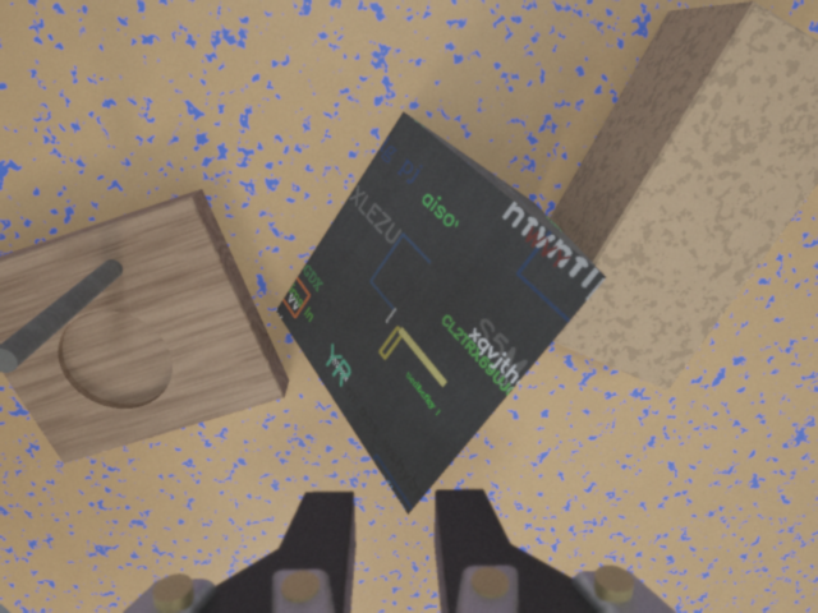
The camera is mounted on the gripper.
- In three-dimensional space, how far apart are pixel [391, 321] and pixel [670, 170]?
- approximately 85 millimetres
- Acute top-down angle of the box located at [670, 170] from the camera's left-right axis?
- approximately 65°
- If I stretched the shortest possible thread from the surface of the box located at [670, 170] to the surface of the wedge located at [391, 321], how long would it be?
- approximately 7 millimetres
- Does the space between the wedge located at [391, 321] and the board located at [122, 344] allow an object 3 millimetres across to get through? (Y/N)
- Y
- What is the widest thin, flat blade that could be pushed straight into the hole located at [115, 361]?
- approximately 38 millimetres
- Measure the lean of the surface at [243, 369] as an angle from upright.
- approximately 90°
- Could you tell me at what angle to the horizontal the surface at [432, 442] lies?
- approximately 53°
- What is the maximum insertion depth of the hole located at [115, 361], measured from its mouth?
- approximately 3 millimetres
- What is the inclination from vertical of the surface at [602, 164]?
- approximately 0°
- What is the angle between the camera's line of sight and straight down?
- approximately 23°
